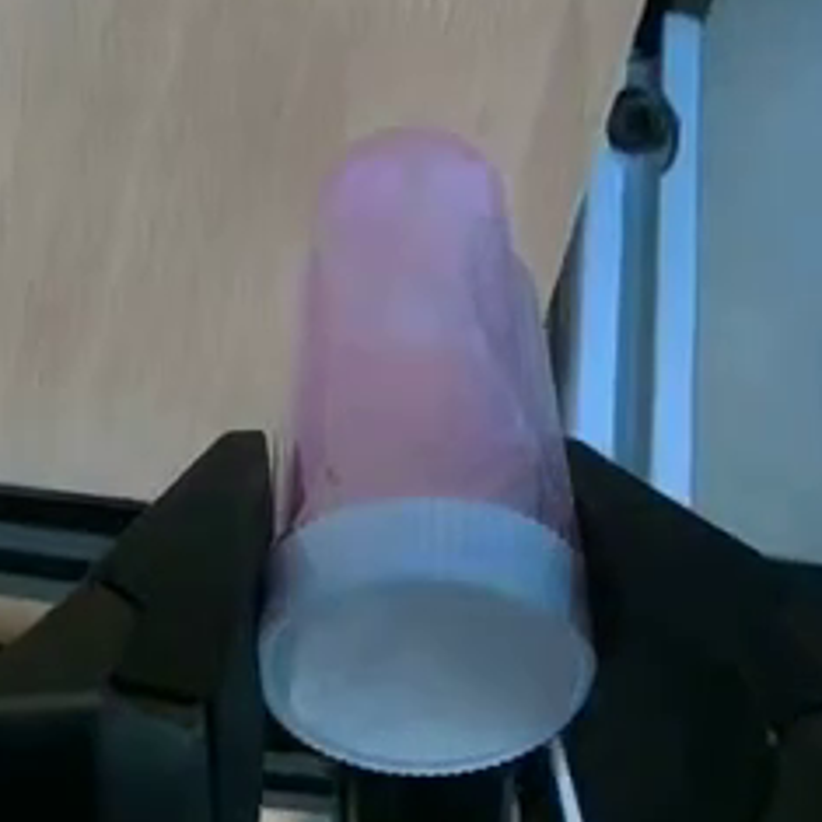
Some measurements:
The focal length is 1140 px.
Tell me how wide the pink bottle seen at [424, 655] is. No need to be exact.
approximately 2 cm
